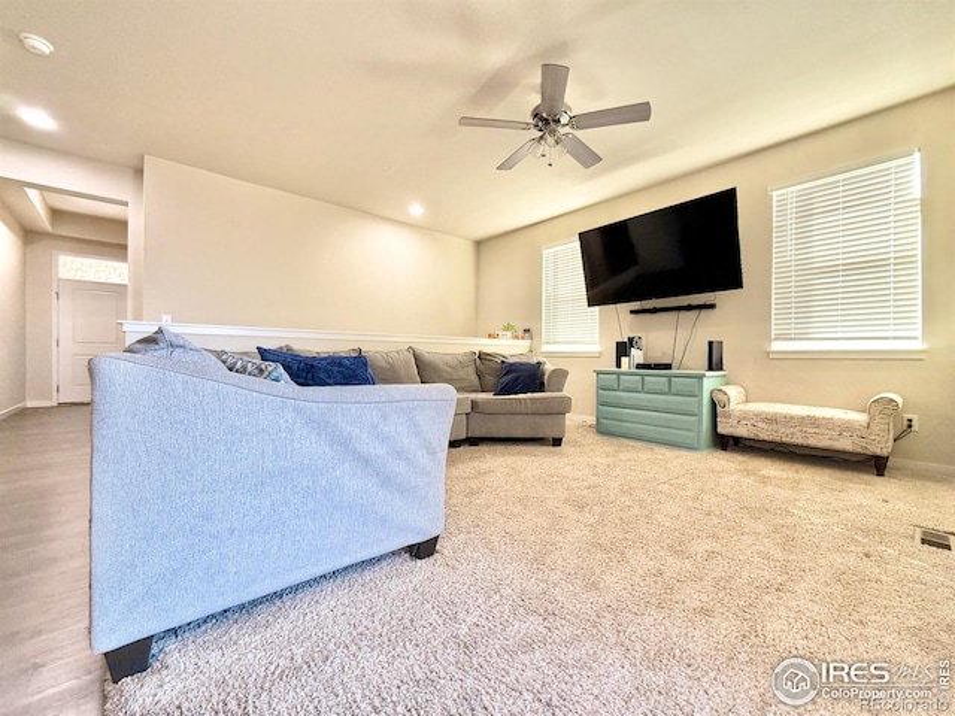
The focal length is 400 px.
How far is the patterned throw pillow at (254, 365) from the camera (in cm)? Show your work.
Edge pixels: (217, 358), (289, 376)
Physical size ≈ 25.2 cm
Size in pixels = √((289 − 217)² + (376 − 358)²) = 74 px
Depth = focal length × physical size ÷ size in pixels = 400 × 25.2 ÷ 74 = 136.2 cm
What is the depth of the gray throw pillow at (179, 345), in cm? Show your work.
Edge pixels: (124, 348), (223, 367)
Physical size ≈ 32.2 cm
Size in pixels = √((223 − 124)² + (367 − 348)²) = 101 px
Depth = focal length × physical size ÷ size in pixels = 400 × 32.2 ÷ 101 = 127.5 cm
